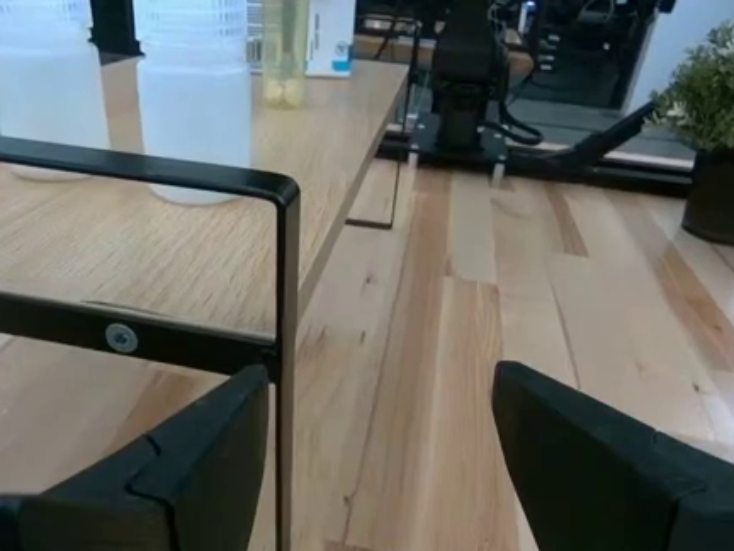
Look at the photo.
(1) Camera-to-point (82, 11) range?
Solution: 16.4 centimeters.
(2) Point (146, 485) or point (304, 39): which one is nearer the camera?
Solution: Point (146, 485).
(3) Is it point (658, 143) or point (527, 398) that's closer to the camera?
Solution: Point (527, 398).
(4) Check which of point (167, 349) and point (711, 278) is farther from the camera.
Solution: Point (711, 278).
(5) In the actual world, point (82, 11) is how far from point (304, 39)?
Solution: 14.3 centimeters.
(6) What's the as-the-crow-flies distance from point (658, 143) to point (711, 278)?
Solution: 29.3 centimeters.
